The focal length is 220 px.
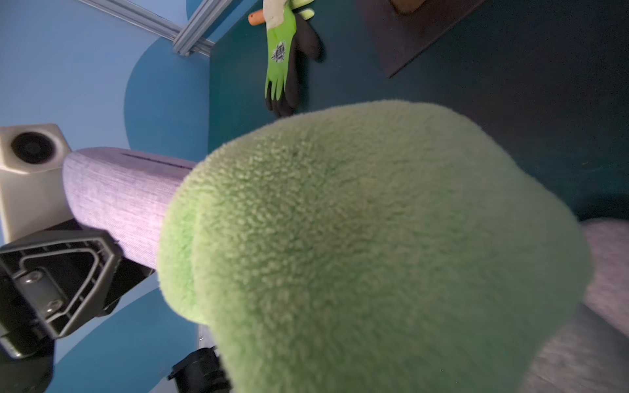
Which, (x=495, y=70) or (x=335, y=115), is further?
(x=495, y=70)

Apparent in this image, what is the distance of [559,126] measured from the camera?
19.3 cm

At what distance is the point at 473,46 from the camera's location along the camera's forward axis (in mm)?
237

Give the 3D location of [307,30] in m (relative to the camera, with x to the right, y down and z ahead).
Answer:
(-0.010, -0.265, 0.394)

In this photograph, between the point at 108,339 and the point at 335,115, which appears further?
the point at 108,339

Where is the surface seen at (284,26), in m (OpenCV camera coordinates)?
(-0.057, -0.300, 0.432)

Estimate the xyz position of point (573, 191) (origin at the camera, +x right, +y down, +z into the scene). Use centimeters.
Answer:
(22.1, 0.2, 18.7)

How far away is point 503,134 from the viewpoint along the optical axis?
0.717ft

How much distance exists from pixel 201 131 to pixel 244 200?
803mm

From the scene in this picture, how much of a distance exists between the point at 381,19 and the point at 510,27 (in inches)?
6.08

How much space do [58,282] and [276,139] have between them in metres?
0.182

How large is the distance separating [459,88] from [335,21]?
0.772 feet

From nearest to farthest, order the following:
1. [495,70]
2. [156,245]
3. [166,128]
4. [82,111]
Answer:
[156,245], [495,70], [82,111], [166,128]

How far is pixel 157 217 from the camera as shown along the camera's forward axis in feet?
0.363

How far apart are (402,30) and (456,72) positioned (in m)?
0.093

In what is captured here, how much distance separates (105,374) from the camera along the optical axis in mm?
607

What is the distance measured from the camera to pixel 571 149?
0.188 metres

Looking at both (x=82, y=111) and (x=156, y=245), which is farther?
(x=82, y=111)

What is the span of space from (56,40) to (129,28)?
0.162m

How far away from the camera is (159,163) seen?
0.426 feet

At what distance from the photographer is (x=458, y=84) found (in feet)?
0.805

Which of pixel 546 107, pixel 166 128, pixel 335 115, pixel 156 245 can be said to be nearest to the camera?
pixel 335 115

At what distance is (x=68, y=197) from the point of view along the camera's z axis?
5.26 inches
